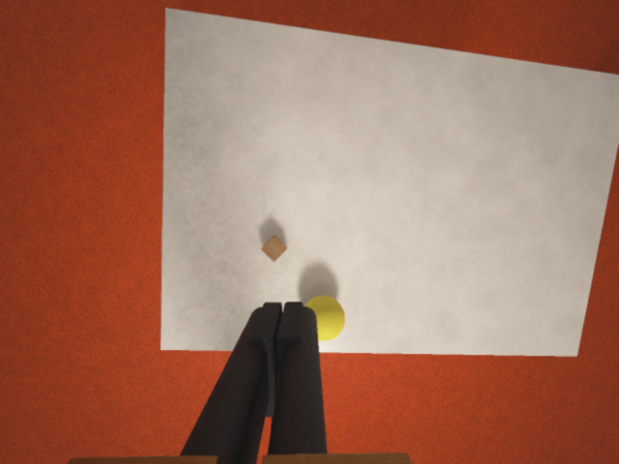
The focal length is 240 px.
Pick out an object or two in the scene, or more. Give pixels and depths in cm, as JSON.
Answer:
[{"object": "ball", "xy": [327, 316], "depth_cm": 34.7}, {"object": "block", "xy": [274, 247], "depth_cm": 36.5}]

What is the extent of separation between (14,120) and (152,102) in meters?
0.609

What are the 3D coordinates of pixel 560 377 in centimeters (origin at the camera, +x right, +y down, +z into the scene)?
(158.3, 91.8, 153.4)

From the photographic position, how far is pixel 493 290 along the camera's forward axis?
0.437 m

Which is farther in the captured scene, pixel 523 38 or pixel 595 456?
pixel 595 456

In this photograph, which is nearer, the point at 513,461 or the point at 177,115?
the point at 177,115

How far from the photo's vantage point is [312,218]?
39.3 cm

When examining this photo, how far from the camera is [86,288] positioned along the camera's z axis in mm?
1217

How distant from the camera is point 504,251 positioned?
431mm

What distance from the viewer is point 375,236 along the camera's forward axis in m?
0.406

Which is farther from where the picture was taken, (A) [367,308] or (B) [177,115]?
(A) [367,308]

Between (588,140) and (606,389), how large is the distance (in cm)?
219.1

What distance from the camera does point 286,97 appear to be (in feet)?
1.215

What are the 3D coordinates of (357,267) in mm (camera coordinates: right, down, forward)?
(81, 59, 409)

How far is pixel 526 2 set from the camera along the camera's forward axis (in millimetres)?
1268

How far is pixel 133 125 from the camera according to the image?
1159 mm

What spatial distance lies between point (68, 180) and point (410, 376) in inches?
81.98

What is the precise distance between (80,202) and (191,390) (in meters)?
1.115
